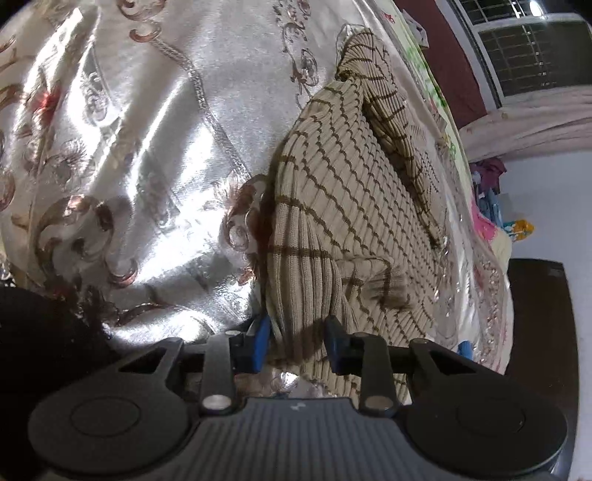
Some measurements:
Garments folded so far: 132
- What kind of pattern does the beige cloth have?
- It has a ribbed look with thin darker brown stripes running across it.
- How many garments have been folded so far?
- So far, 132 garments have been folded.
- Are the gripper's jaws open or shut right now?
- open
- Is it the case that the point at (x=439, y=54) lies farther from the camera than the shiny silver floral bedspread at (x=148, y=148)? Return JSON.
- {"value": true}
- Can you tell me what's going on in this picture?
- A black gripper is reaching toward a beige striped piece of fabric lying on a shiny, ornately patterned cover, with a window and a wall in the background.
